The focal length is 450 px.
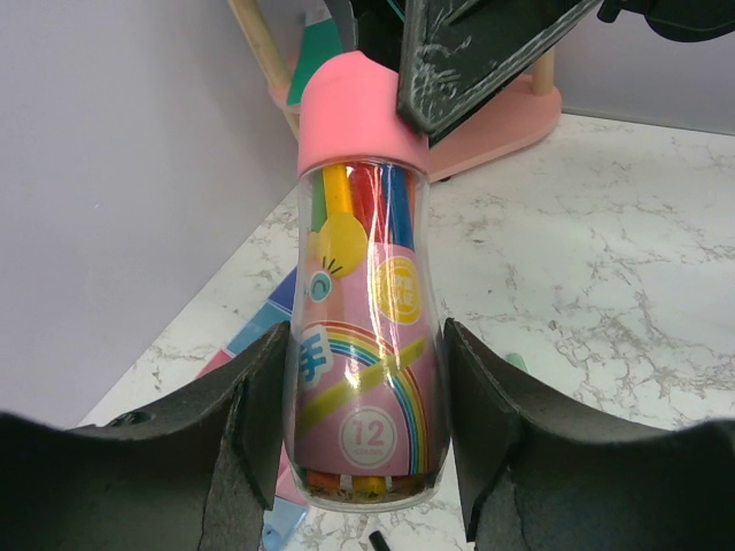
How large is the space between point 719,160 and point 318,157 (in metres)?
0.63

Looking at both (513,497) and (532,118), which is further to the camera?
(532,118)

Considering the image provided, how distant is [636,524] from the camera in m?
0.05

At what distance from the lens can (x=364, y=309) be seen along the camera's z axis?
0.382ft

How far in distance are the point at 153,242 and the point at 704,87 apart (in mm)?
788

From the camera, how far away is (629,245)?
52.3cm

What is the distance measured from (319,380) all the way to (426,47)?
95mm

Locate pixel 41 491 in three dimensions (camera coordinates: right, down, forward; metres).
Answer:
(-0.031, 0.020, 0.042)

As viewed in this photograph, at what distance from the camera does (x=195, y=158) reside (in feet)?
2.00

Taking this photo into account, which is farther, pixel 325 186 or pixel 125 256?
pixel 125 256

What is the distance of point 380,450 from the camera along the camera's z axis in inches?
4.26

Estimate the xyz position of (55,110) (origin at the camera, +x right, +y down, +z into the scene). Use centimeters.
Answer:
(-33.4, -17.5, 46.7)

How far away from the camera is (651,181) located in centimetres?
56.9

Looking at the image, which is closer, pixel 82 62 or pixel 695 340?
pixel 695 340

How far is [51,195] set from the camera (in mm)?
487

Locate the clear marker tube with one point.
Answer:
[362,344]

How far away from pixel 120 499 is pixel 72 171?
558mm

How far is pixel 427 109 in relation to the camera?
0.12m
